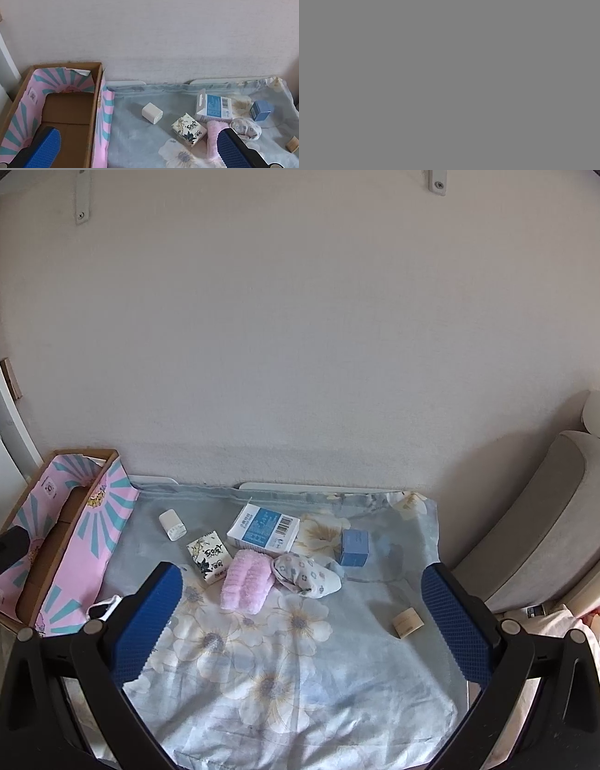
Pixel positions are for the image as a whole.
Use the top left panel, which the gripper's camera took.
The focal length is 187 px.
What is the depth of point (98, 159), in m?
0.311
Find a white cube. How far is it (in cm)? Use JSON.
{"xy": [152, 113], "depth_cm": 41.5}
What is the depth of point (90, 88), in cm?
47.2
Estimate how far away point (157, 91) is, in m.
0.484
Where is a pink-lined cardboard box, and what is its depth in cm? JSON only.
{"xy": [67, 133], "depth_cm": 39.9}
